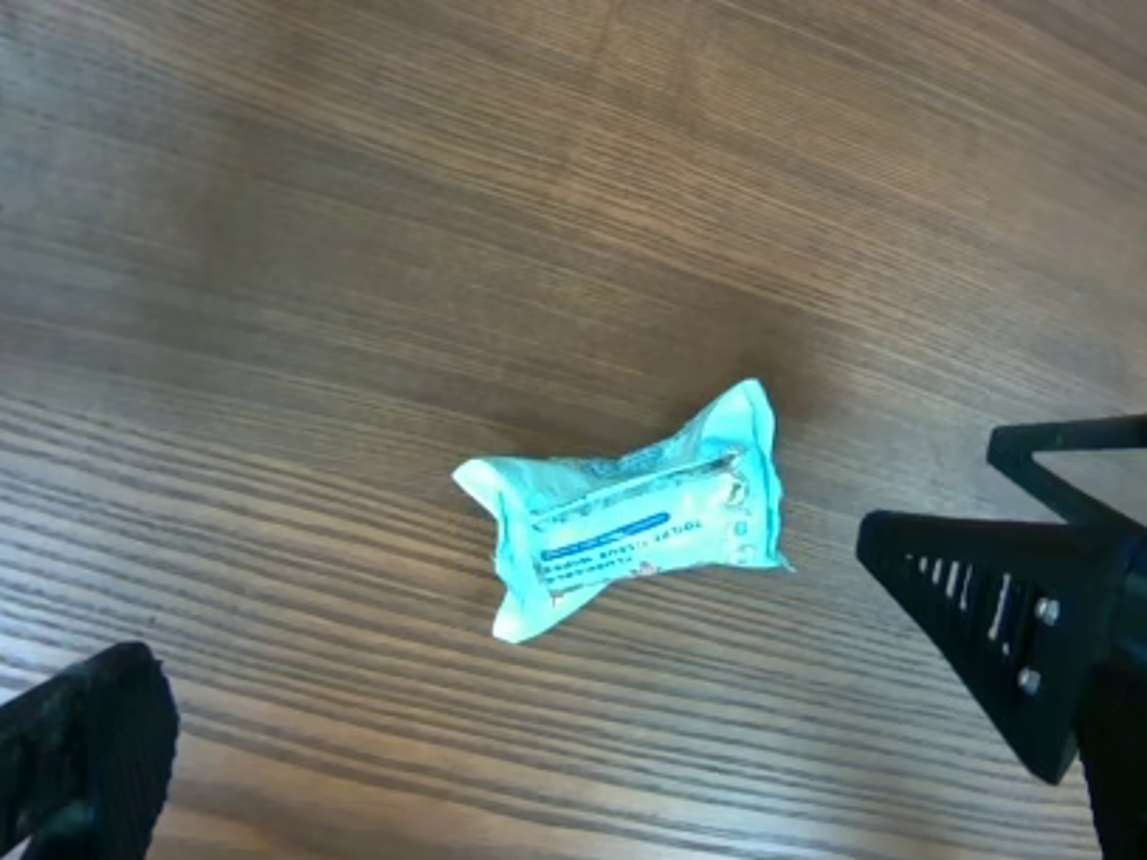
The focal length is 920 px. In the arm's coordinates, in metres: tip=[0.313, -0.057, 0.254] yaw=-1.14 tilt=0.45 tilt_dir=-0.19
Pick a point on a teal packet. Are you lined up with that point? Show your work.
Teal packet: at (663, 508)
Going straight down, the gripper lands at: (442, 389)
Error right in the picture ≈ 0.076 m
Error up in the picture ≈ -0.040 m
Picture right, in the arm's axes = (cos(yaw), sin(yaw)) = (cos(-1.14), sin(-1.14)) = (0.418, -0.909)
Picture up, in the arm's axes = (-sin(yaw), cos(yaw)) = (0.909, 0.418)
Move = error right × picture right + error up × picture up = 0.076 × (0.418, -0.909) + (-0.040) × (0.909, 0.418) = (-0.005, -0.086) m
Target = tip + move = (0.313, -0.057) + (-0.005, -0.086) = (0.308, -0.143) m
Length of the move = √((-0.005)² + (-0.086)²) = 0.086 m
Lined up (within 0.02 m)? 0.086 ≥ 0.02, so no
